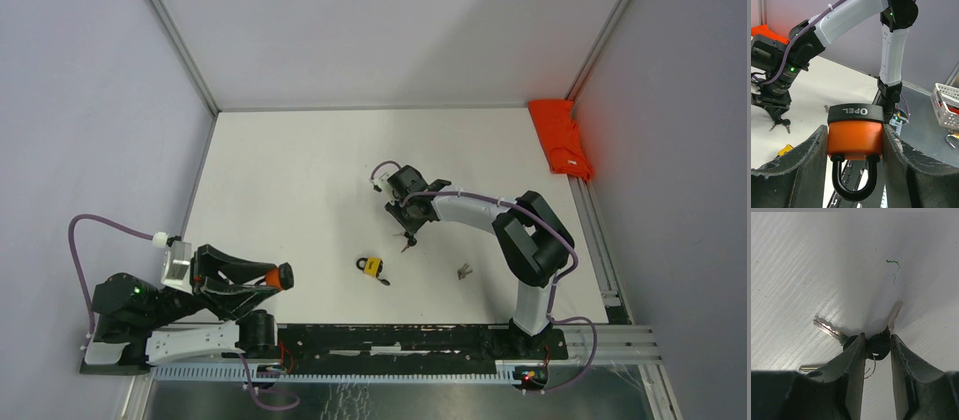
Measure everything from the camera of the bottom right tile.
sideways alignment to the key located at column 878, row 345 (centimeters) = 0.1 right
